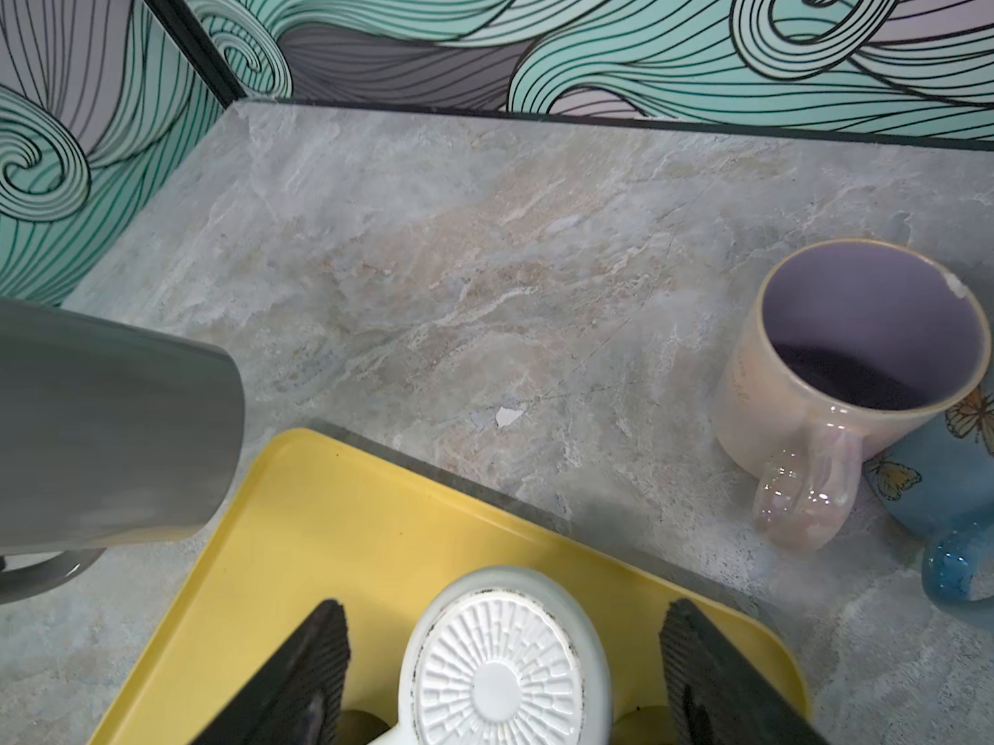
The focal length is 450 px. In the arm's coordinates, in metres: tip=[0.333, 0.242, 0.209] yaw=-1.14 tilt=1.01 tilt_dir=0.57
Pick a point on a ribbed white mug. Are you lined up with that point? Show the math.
Ribbed white mug: pixel (497, 687)
Where the gripper would land if lowered straight down: (551, 635)
Offset right in the picture ≈ -0.024 m
Offset up in the picture ≈ -0.018 m
Picture right, in the arm's axes = (cos(yaw), sin(yaw)) = (cos(-1.14), sin(-1.14)) = (0.418, -0.909)
Picture up, in the arm's axes = (-sin(yaw), cos(yaw)) = (0.909, 0.418)
Move = offset right * picture right + offset up * picture up = -0.024 * (0.418, -0.909) + (-0.018) * (0.909, 0.418) = (-0.026, 0.014) m
New position = tip + move = (0.333, 0.242) + (-0.026, 0.014) = (0.307, 0.256) m
Distance to move = sqrt((-0.026)^2 + 0.014^2) = 0.030 m
Lined up (within 0.02 m)? 0.030 >= 0.02, so no
